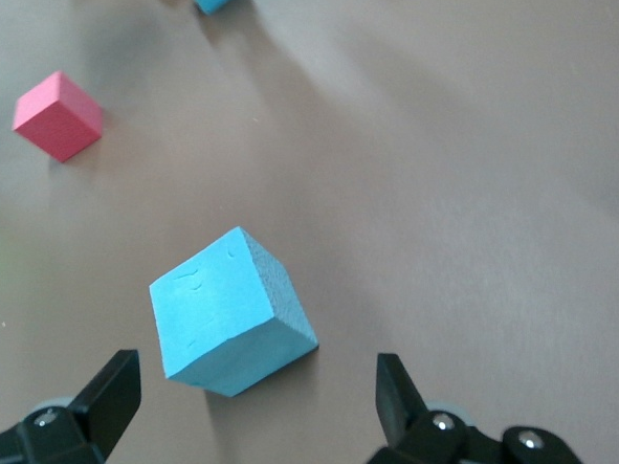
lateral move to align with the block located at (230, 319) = Left: 1.7 centimeters
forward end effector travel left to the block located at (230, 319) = 3.3 centimeters
